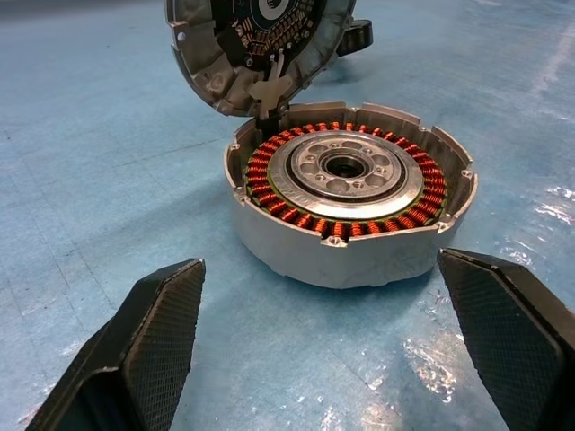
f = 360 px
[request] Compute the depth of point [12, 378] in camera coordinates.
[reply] Roughly 4.1 inches from the viewpoint.
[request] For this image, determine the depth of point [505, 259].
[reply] It's 5.5 inches away.
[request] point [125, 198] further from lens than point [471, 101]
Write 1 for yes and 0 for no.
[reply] 0
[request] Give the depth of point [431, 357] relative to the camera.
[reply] It's 4.3 inches away.
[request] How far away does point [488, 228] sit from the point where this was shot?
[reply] That's 6.0 inches.
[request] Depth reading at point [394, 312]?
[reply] About 4.8 inches.
